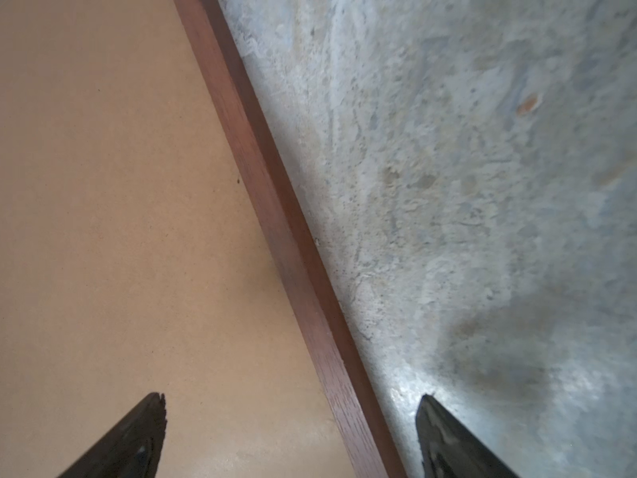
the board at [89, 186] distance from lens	0.180 m
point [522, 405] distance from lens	0.098 m
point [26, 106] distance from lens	0.198 m
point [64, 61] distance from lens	0.178 m
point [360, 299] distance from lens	0.121 m
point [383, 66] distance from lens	0.109 m
